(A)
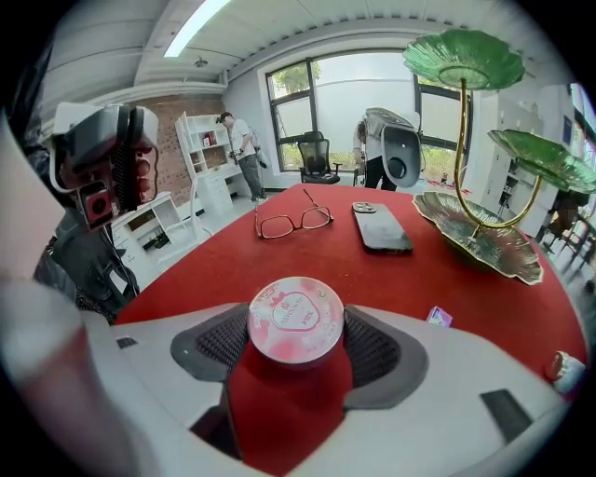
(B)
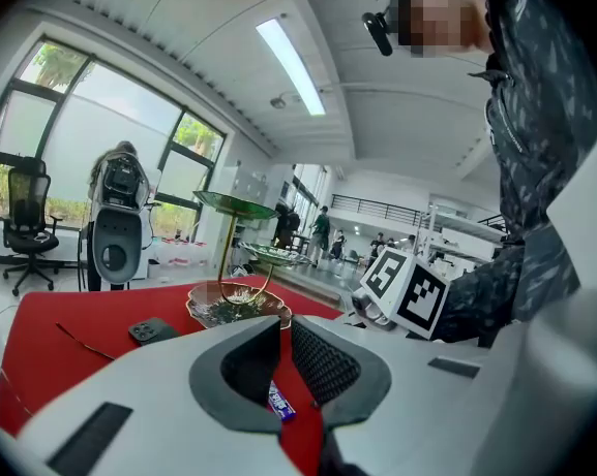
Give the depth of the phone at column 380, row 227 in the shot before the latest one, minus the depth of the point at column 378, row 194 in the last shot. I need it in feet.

-14.0 feet

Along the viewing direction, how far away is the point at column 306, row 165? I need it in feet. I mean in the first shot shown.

7.3 feet

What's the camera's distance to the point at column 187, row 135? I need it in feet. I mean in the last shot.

6.5 feet

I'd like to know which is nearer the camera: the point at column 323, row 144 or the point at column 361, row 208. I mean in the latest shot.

The point at column 323, row 144

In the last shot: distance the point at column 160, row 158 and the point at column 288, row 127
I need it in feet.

7.3 feet

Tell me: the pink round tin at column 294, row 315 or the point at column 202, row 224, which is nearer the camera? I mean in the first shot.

The pink round tin at column 294, row 315

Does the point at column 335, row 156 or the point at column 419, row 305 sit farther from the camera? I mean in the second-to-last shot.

The point at column 335, row 156

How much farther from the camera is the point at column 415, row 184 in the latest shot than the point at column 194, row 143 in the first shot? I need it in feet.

7.7 feet

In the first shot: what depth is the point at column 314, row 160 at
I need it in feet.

7.2 feet

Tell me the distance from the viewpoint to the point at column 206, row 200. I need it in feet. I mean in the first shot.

8.1 feet

